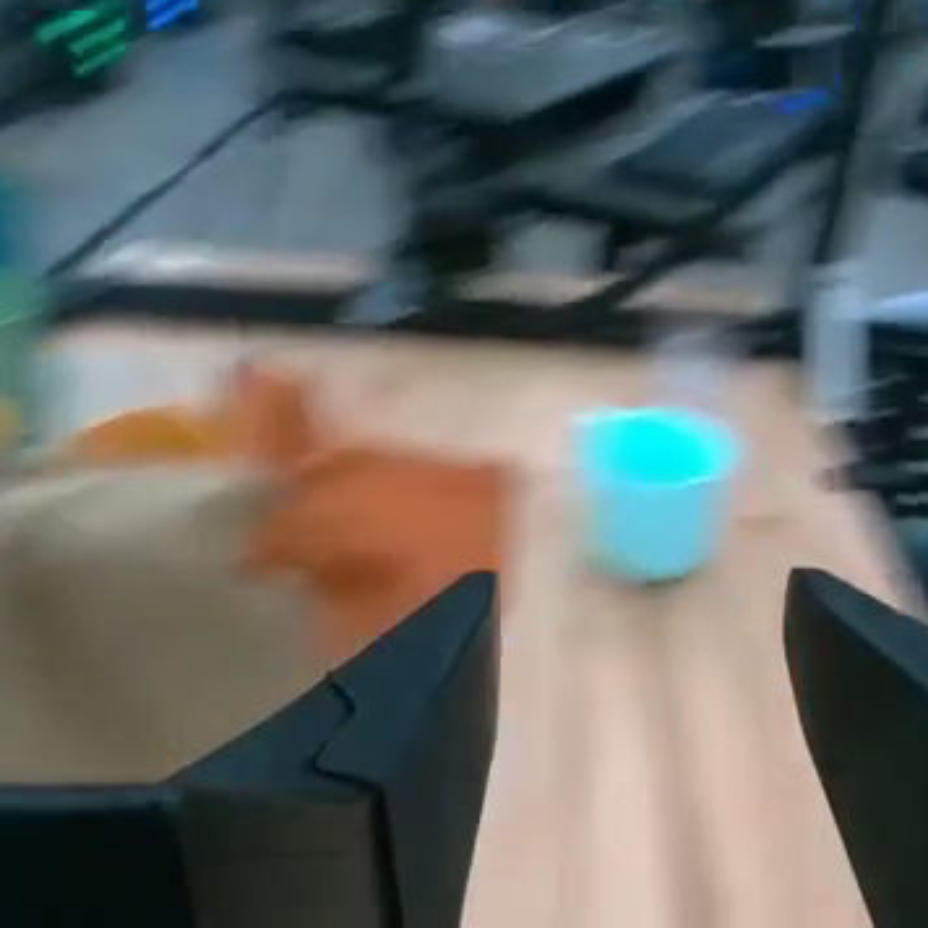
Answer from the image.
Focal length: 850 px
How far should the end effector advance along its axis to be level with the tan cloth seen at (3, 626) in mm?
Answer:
about 166 mm
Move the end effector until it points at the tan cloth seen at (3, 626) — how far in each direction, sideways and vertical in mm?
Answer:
left 215 mm / down 102 mm
